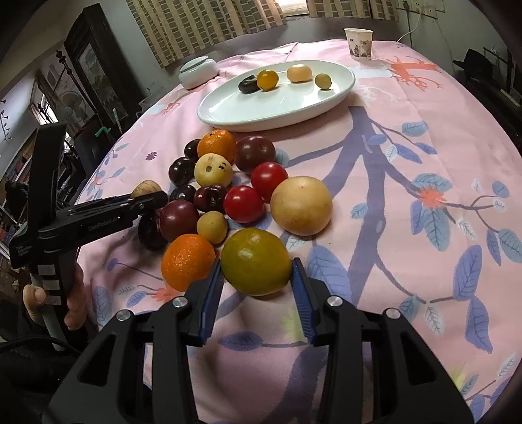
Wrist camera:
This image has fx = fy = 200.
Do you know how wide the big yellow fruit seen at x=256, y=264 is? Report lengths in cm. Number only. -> 4
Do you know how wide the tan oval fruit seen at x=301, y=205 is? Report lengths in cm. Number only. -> 4
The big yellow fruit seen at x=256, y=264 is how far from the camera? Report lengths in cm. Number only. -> 10
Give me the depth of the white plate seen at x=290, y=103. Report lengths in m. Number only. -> 0.26
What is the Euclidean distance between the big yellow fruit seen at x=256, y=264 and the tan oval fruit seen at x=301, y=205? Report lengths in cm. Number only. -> 5
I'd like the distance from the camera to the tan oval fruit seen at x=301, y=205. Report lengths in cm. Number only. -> 13
